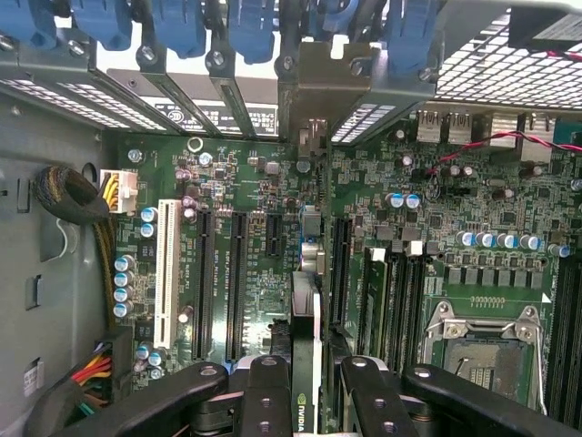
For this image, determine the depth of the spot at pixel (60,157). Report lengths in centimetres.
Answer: 16.9 centimetres, roughly.
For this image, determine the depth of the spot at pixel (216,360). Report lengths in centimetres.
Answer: 22.0 centimetres, roughly.
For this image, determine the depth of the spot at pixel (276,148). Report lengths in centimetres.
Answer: 21.4 centimetres, roughly.
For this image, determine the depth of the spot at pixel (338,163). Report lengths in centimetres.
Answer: 21.5 centimetres, roughly.
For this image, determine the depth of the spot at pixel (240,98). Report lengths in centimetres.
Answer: 13.1 centimetres, roughly.
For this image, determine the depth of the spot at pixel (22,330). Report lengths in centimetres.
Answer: 15.1 centimetres, roughly.
